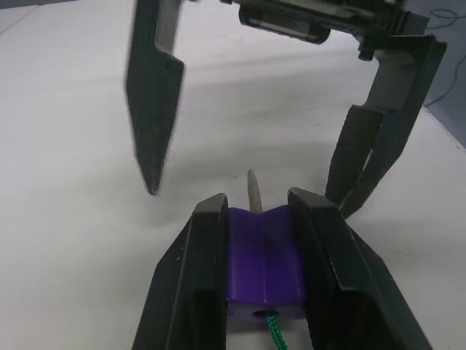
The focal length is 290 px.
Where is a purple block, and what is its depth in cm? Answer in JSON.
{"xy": [264, 282], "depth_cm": 7.3}
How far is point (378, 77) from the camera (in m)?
0.103
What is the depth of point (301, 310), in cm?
7.4
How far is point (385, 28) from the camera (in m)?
0.092
